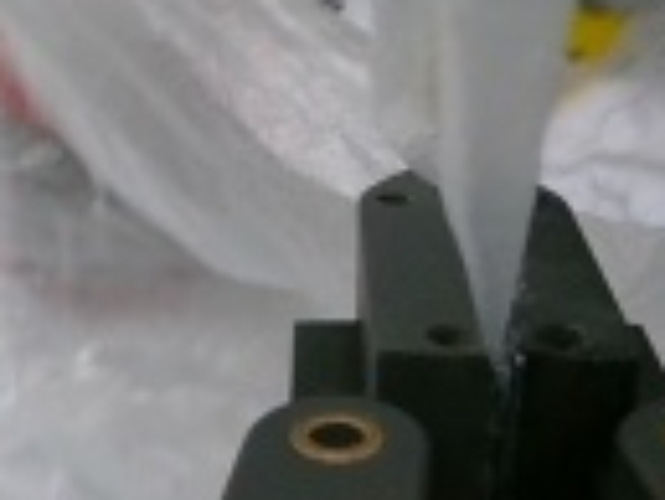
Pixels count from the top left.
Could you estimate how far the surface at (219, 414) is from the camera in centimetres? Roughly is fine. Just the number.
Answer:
28
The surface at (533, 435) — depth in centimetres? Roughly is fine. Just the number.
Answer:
8
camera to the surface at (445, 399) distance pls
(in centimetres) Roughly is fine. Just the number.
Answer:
8
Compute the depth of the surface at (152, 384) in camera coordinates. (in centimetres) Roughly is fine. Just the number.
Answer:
28
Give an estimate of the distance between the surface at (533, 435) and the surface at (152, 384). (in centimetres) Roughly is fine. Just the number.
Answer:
21
